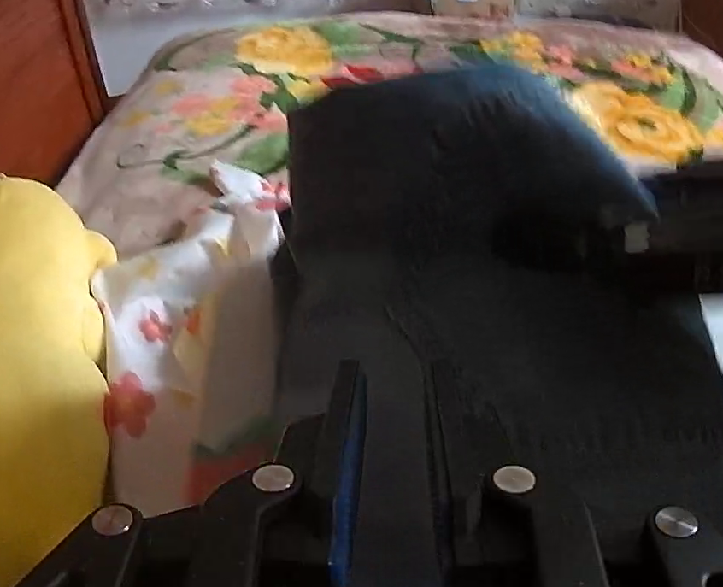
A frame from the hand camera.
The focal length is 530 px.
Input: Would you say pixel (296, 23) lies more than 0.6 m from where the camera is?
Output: Yes.
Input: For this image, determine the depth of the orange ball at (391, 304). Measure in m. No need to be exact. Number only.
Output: Not in this picture.
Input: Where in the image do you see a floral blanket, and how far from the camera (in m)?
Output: (512, 44), 1.05 m
